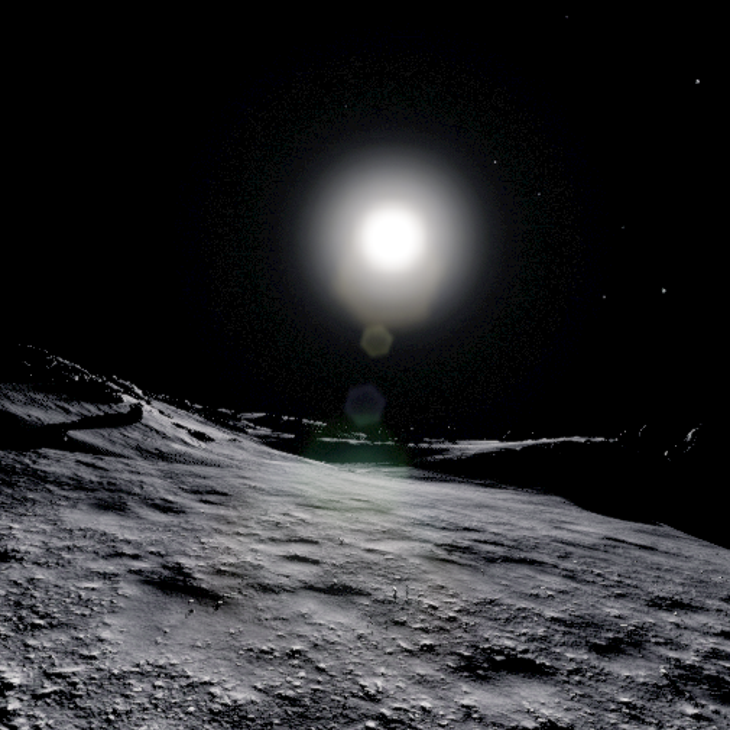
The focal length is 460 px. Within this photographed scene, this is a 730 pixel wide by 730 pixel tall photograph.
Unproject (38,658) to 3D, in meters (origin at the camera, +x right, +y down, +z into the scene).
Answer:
(-2.47, 2.24, 3.50)

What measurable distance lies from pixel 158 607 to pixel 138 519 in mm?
3691

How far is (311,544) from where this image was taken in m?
7.55

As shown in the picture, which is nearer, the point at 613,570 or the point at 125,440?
the point at 613,570

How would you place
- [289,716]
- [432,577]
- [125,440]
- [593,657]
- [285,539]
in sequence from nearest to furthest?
[289,716] < [593,657] < [432,577] < [285,539] < [125,440]

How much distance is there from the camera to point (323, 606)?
5.13m

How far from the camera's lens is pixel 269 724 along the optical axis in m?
3.10

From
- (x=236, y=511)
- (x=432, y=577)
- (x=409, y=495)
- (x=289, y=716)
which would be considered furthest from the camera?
(x=409, y=495)

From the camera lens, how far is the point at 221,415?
51.0m

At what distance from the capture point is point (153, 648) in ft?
12.6

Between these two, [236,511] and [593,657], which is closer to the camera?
[593,657]

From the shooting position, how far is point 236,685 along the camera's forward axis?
348cm

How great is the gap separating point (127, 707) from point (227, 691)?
66 cm

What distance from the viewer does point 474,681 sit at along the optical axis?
3986 millimetres

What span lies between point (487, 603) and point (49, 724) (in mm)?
4709

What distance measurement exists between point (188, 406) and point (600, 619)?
122 feet

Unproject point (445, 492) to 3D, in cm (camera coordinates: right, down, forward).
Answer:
(285, 458, 1616)

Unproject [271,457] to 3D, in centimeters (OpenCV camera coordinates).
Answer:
(-440, 449, 2174)

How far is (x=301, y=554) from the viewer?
22.7ft

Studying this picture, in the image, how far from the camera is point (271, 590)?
5.39 meters

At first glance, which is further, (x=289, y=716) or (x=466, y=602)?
(x=466, y=602)

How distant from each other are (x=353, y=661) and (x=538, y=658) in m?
1.93

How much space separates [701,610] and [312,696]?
630 cm
